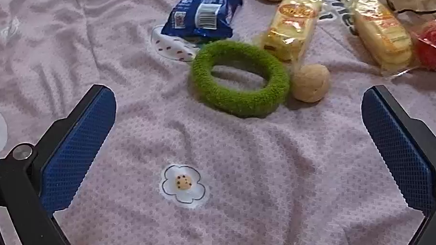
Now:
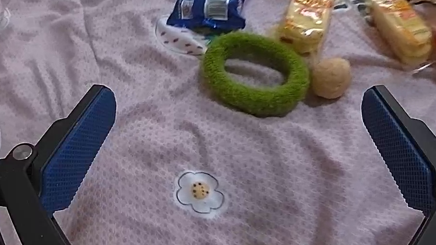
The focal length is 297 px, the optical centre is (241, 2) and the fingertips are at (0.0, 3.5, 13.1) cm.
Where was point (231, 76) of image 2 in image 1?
[217, 80]
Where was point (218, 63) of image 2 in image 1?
[204, 68]
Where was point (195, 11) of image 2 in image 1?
[187, 21]
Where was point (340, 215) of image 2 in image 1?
[310, 209]
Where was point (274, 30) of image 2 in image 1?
[259, 39]
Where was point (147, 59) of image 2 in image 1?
[142, 64]
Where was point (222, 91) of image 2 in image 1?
[207, 94]
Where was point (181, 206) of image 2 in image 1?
[165, 196]
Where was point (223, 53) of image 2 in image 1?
[210, 60]
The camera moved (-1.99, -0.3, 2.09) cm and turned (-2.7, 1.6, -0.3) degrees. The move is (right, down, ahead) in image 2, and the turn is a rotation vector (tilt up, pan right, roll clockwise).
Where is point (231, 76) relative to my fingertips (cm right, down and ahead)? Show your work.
Same point in image 1: (217, 80)
Lens distortion: small
Corrected for the turn = (217, 80) rotated by (2.7, -1.6, 0.3) degrees = (209, 65)
Parallax in x = 209 - 231 = -22 px
Pixels from centre = 209 - 241 = -32 px
Depth = (focal length · move right - pixels from centre · move ahead) / parallax = (297 · (-1.99) - (-32) · 2.09) / (-22) = (-591.03 - (-66.88)) / (-22) = -524.15 / (-22) = 23.8 cm
Right of the camera = (x - centre x) · depth / focal length = (231 - 241) · 23.8 / 297 = -0.8 cm
Down from the camera = (y - centre y) · depth / focal length = (76 - 2) · 23.8 / 297 = 5.9 cm
Offset = (right, down, depth) - fingertips = (-0.8, 5.9, 23.8) - (0.0, 3.5, 13.1) = (-0.8, 2.4, 10.7) cm
Is that point where the fingertips would close? no
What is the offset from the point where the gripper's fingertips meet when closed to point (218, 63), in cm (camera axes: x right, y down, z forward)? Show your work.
Same point in image 1: (204, 68)
Lens distortion: small
Corrected for the turn = (204, 68) rotated by (2.7, -1.6, 0.3) degrees = (196, 53)
Parallax in x = 196 - 218 = -22 px
Pixels from centre = 196 - 241 = -45 px
Depth = (focal length · move right - pixels from centre · move ahead) / parallax = (297 · (-1.99) - (-45) · 2.09) / (-22) = (-591.03 - (-94.05)) / (-22) = -496.98 / (-22) = 22.6 cm
Right of the camera = (x - centre x) · depth / focal length = (218 - 241) · 22.6 / 297 = -1.8 cm
Down from the camera = (y - centre y) · depth / focal length = (63 - 2) · 22.6 / 297 = 4.6 cm
Offset = (right, down, depth) - fingertips = (-1.8, 4.6, 22.6) - (0.0, 3.5, 13.1) = (-1.8, 1.1, 9.5) cm
Is that point where the fingertips would close? no
